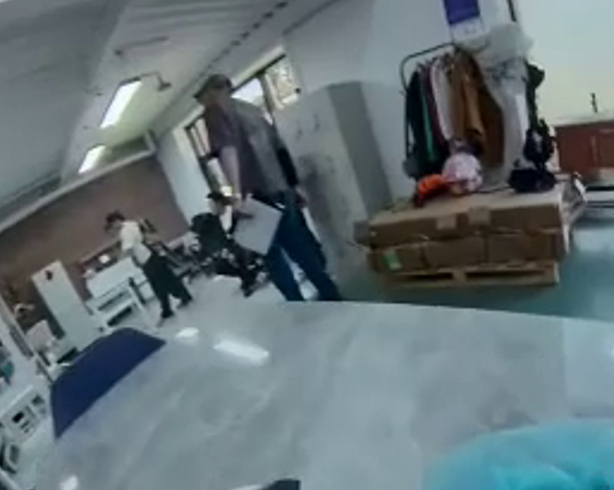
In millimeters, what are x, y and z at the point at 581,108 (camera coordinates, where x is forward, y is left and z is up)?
(2238, -1990, 1191)

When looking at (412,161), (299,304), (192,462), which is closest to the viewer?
(192,462)

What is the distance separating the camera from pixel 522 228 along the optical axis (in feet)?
5.344

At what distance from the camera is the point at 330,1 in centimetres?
333.6

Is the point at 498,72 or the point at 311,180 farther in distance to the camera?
the point at 311,180

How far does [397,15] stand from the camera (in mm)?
2903

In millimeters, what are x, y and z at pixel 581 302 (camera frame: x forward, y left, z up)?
(1352, -1270, -239)

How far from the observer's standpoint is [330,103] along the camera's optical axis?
10.835 feet

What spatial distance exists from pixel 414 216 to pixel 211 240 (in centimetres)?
460.7

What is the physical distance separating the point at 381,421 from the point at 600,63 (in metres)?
3.051

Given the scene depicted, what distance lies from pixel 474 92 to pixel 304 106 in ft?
5.489

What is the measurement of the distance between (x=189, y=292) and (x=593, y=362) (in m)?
5.979

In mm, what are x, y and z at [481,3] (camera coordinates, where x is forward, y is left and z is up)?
(2344, -1110, 1885)

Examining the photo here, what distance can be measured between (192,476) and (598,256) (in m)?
2.181

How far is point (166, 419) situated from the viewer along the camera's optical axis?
24.05 inches

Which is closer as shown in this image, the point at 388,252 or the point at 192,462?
the point at 192,462

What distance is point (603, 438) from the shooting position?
185mm

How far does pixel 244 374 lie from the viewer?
0.630 m

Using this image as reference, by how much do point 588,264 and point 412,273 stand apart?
109.4cm

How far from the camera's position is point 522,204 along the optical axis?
5.314ft

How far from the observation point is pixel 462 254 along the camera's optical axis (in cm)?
193.4

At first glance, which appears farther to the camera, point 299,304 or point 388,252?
point 388,252

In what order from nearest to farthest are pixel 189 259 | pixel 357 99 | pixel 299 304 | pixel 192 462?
pixel 192 462, pixel 299 304, pixel 357 99, pixel 189 259
